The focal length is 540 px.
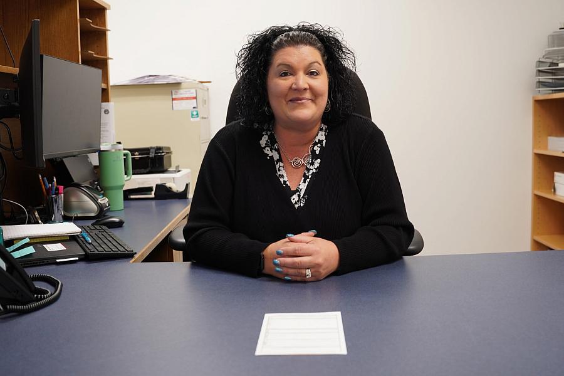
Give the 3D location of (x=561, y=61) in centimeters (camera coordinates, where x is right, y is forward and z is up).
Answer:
(170, 326, 77)

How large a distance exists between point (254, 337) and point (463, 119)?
2.93 meters

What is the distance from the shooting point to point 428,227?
3564 millimetres

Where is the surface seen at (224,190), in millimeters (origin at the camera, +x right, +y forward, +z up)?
(-161, 1511, -6)

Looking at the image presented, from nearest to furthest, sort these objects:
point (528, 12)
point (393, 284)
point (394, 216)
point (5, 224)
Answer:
point (393, 284) → point (394, 216) → point (5, 224) → point (528, 12)

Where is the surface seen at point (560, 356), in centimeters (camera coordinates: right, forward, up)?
(42, 81, -26)

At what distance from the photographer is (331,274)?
1.28m

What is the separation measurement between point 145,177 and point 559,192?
8.15ft

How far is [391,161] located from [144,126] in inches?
78.3

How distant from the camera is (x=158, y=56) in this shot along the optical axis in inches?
136

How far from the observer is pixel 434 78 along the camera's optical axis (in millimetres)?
3451

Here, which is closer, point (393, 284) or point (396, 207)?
point (393, 284)

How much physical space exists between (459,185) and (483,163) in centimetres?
22

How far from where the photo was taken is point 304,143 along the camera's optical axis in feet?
5.12

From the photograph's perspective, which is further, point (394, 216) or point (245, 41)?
point (245, 41)

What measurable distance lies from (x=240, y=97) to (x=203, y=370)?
1.04 m

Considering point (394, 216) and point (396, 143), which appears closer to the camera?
point (394, 216)

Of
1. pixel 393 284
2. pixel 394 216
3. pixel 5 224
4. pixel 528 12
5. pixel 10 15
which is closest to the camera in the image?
pixel 393 284

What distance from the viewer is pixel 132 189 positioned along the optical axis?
2611mm

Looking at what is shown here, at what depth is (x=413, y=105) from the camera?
3463 mm

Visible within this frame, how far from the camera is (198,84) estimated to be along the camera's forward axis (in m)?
3.13

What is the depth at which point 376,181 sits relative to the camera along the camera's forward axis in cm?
147

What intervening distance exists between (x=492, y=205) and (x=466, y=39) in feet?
3.60
